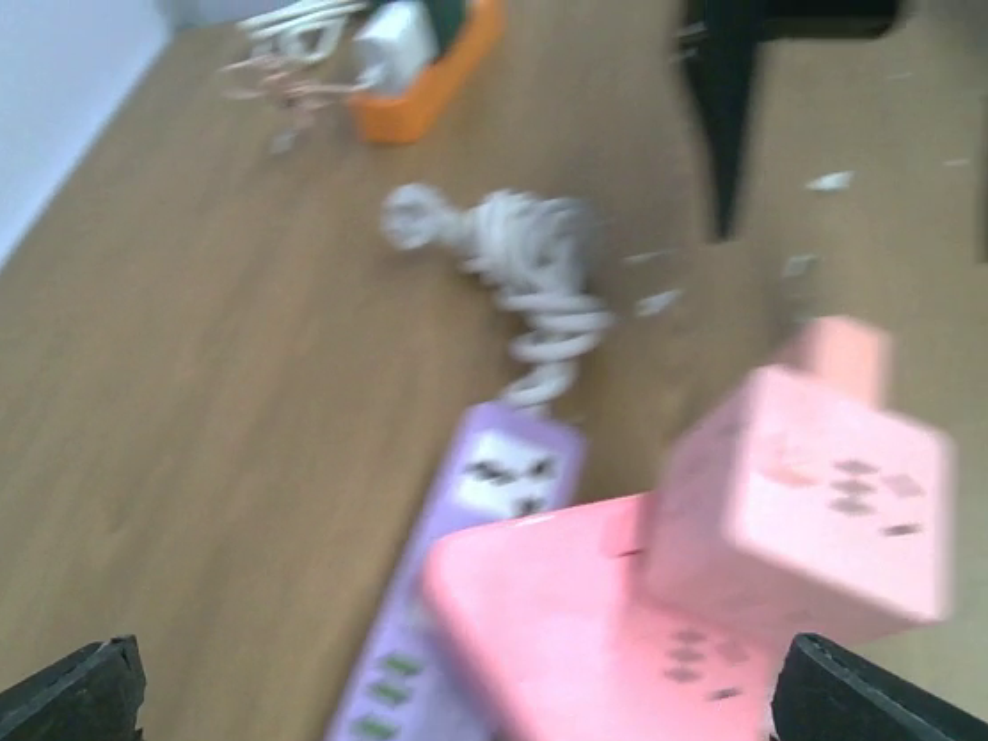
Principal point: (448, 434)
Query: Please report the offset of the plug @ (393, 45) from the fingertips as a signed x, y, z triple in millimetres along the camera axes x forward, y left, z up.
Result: (345, 36, 282)
